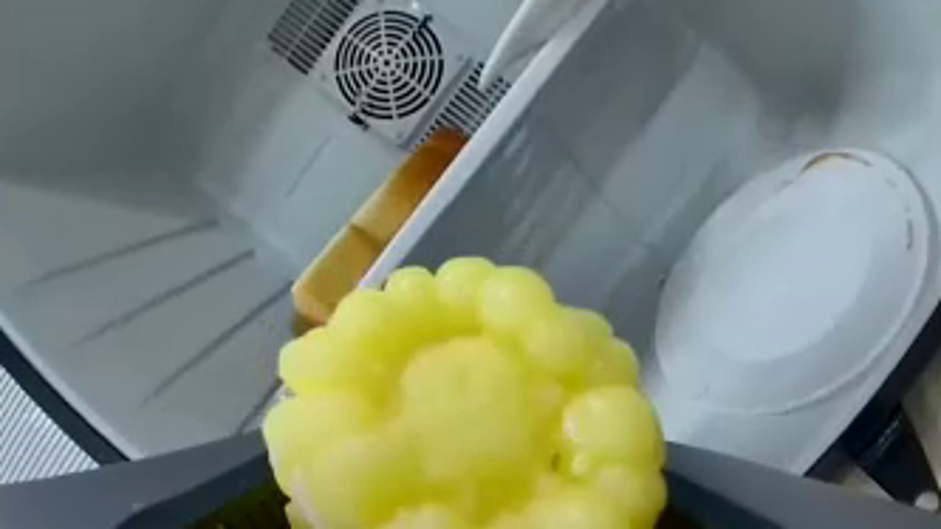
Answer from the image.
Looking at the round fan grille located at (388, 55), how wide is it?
78 mm
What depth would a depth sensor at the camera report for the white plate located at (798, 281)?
158 mm
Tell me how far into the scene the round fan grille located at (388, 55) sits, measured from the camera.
284 mm
